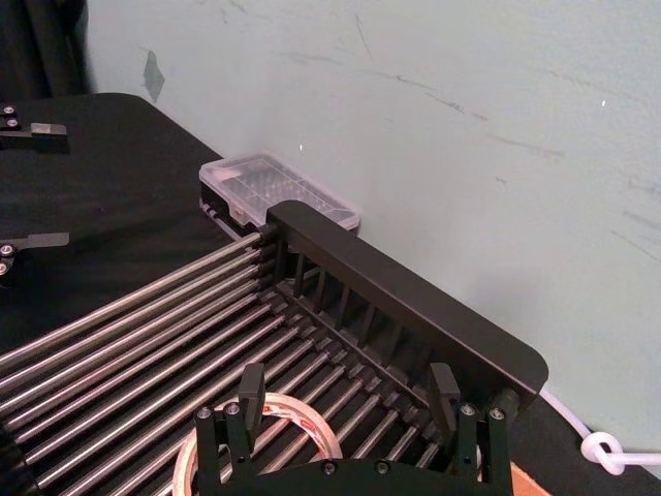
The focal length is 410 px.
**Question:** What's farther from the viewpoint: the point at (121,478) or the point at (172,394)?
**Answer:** The point at (172,394)

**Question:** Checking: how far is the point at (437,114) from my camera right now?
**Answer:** Around 12.1 inches

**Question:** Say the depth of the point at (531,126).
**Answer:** Around 10.3 inches

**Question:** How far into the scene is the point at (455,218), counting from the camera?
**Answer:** Around 12.8 inches

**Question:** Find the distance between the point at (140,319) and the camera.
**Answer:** Around 9.9 inches

